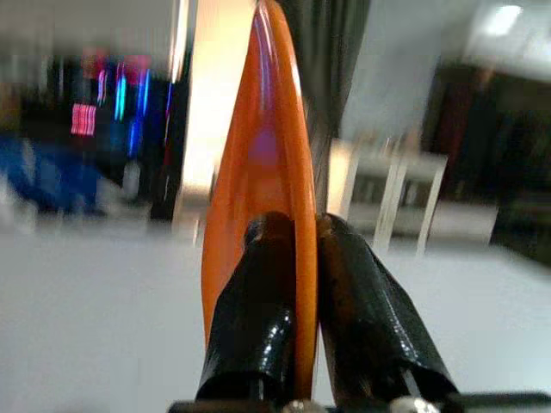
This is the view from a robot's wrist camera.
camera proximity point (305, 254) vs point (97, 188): Point (305, 254)
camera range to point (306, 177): 7.3 cm
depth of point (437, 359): 6.4 cm
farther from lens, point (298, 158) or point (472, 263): Point (472, 263)
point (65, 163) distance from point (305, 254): 93.6 cm
